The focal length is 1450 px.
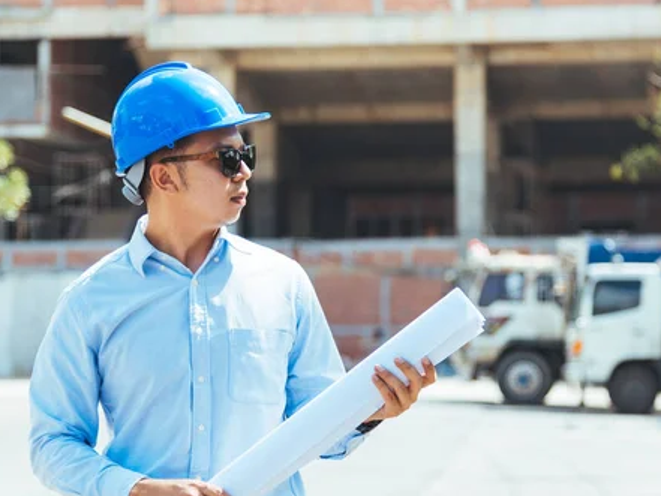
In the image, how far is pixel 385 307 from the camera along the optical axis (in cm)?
3798

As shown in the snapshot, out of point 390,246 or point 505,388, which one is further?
point 390,246

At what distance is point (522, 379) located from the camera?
982 inches

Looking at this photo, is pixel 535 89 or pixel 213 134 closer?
pixel 213 134

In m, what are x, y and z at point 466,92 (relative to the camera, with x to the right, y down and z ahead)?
(3.62, -4.13, 38.35)

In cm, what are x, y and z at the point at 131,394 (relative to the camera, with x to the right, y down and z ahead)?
(-43, 31, 311)

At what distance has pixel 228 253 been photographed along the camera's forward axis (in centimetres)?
325

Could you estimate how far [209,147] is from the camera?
3.17 metres

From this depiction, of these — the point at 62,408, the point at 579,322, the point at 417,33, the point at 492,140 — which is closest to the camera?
the point at 62,408

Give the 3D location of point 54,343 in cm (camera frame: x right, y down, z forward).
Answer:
(-60, 21, 313)

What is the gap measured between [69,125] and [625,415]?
75.4 feet

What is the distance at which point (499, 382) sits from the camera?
25.0m

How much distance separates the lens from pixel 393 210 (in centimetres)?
5582

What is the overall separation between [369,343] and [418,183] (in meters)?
17.1

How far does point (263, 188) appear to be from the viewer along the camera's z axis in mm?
43356

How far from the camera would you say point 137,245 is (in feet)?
10.6

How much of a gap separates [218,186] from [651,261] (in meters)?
22.5

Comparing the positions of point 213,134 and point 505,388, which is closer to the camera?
point 213,134

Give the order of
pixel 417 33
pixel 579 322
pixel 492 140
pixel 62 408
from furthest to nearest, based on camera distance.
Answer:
pixel 492 140 > pixel 417 33 > pixel 579 322 > pixel 62 408

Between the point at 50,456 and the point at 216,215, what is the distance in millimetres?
631

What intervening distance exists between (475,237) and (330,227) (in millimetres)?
17855

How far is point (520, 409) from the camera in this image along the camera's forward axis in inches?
948

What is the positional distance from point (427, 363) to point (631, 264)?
22107 mm
